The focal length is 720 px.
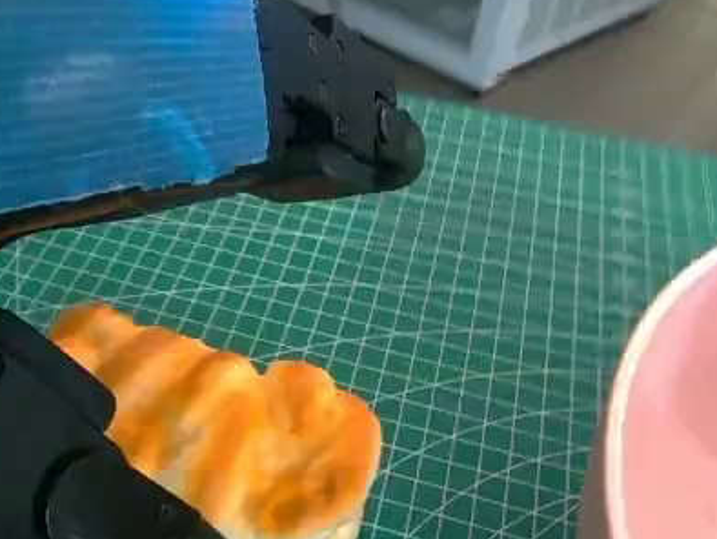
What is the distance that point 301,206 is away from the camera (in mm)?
308

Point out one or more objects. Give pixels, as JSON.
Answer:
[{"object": "long ridged bread", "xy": [226, 437]}]

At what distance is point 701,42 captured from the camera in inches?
65.37

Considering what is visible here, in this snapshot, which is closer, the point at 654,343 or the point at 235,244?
the point at 654,343

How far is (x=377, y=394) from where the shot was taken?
0.250 metres

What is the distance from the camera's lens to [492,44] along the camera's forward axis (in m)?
1.439

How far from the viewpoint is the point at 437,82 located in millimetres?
1516

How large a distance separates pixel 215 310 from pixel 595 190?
0.606 feet

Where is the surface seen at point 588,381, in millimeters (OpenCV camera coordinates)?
(82, 41, 266)

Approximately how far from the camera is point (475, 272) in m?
0.296

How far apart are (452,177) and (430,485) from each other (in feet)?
0.502

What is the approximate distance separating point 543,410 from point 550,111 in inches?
50.17

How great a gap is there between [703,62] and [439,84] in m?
0.568

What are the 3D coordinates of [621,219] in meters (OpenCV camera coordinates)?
(0.114, -0.022, 0.328)

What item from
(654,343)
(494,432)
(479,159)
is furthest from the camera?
(479,159)

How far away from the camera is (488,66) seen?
146.1cm

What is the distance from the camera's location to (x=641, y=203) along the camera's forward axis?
337mm

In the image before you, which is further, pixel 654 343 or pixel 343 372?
pixel 343 372
